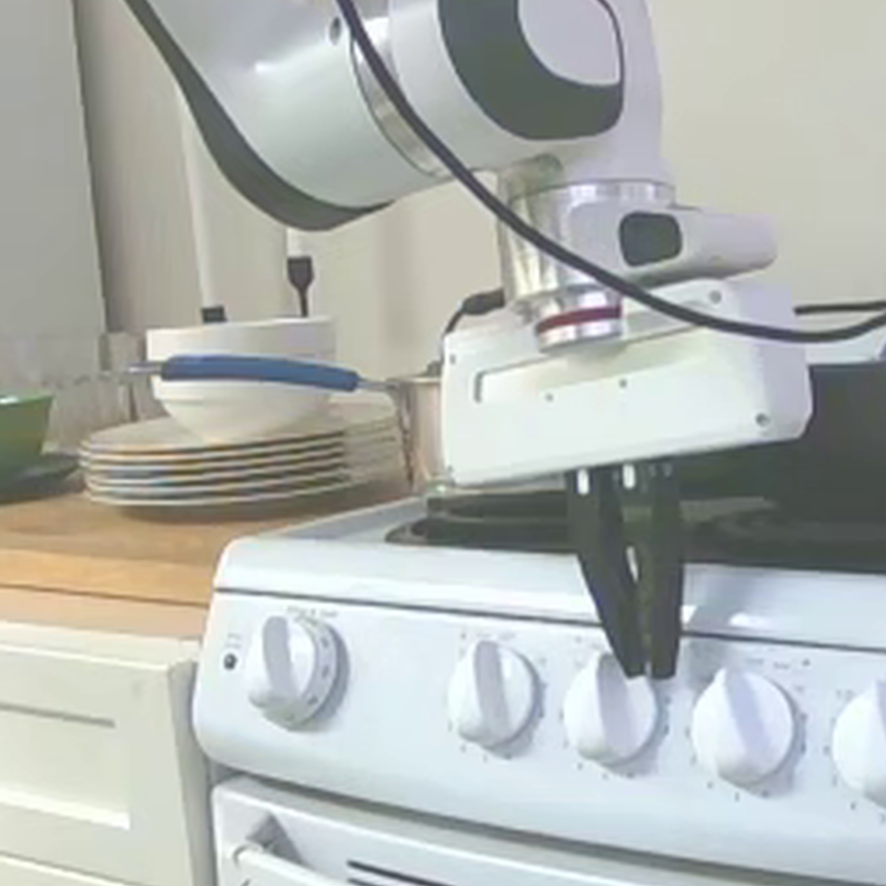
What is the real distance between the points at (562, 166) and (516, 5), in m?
0.089
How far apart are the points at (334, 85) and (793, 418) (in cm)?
23.4
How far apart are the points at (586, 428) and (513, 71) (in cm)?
17.3
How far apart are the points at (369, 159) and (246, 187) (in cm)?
6.6
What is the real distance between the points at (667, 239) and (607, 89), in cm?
6.7
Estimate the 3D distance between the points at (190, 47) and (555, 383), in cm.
21.5
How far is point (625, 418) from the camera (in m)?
0.628
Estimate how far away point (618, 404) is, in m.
0.631
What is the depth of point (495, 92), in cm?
54.3
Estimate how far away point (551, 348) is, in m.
0.655
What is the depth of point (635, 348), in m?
0.627
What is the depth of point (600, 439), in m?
0.638
